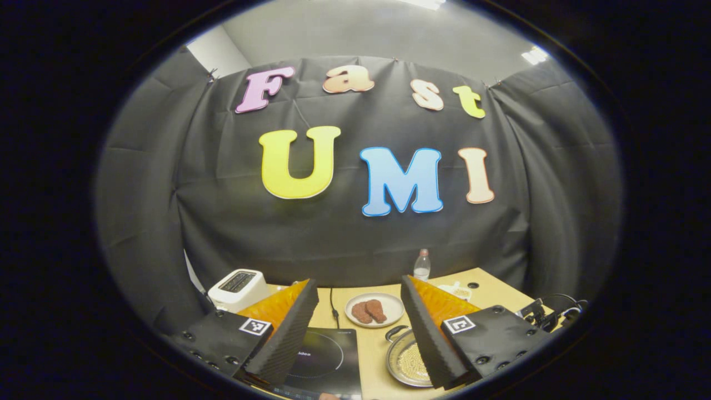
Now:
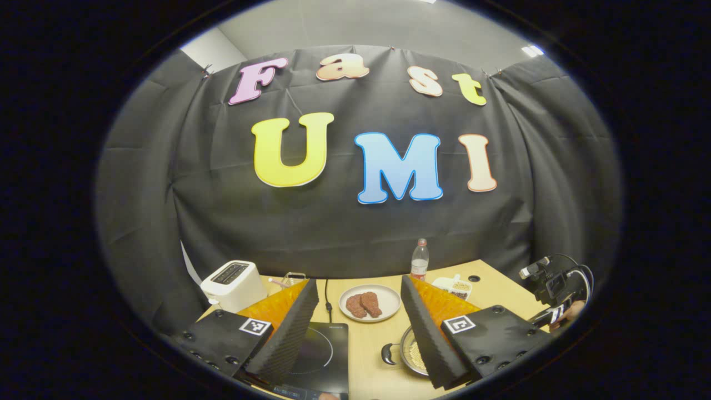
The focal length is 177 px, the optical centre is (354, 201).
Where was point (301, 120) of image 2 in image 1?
[308, 133]
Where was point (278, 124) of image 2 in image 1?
[285, 136]
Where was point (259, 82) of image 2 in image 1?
[266, 91]
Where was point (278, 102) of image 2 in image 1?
[285, 113]
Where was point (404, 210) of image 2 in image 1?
[406, 222]
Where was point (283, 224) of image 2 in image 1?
[289, 234]
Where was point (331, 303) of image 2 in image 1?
[338, 310]
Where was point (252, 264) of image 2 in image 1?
[259, 273]
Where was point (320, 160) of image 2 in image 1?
[327, 174]
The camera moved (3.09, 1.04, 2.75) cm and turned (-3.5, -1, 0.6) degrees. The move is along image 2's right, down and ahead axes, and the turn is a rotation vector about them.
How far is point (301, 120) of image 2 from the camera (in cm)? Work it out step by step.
In image 1: (308, 133)
Lens distortion: too large to triangulate
Estimated depth ≈ 61.5 cm
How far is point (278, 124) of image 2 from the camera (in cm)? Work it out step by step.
In image 1: (285, 136)
Lens distortion: too large to triangulate
Estimated depth ≈ 60.6 cm
